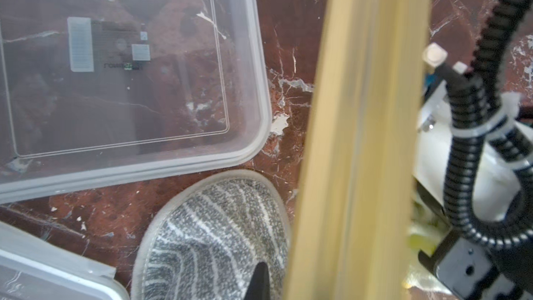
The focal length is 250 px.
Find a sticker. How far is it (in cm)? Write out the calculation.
Location: (78, 25)
Edge pixels: (78, 17), (82, 72)
Size in the image = sqrt((82 - 78)^2 + (72 - 17)^2) = 55 px
Physical size: about 3.6 cm
Depth = focal length * physical size / size in the image = 250 * 3.6 / 55 = 16.4 cm
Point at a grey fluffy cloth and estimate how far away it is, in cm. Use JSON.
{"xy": [219, 228], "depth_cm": 16.2}
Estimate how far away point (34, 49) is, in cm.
16.0
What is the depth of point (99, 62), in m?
0.17
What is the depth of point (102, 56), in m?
0.17
